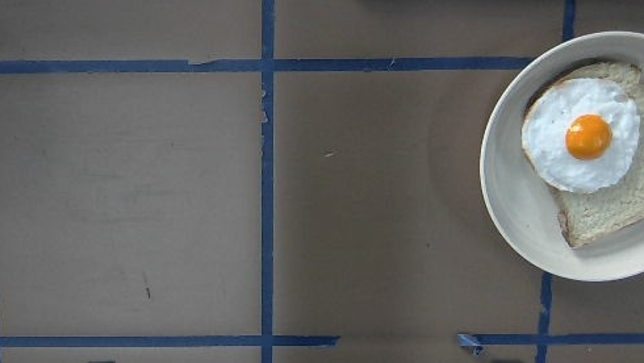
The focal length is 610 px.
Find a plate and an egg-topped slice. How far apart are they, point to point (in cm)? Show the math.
Plate: at (523, 209), depth ≈ 50.3 cm
Egg-topped slice: at (581, 126), depth ≈ 46.8 cm
Gap across the image ≈ 7.3 cm
Depth gap = 50.3 - 46.8 = 3.5 cm
Total distance = √(gap across the image² + depth gap²) = √(7.3² + 3.5²) = 8.1 cm
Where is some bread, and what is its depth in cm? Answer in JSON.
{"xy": [590, 216], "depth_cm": 49.4}
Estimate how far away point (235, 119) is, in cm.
49.8
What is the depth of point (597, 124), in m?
0.467
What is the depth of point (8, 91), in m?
0.495
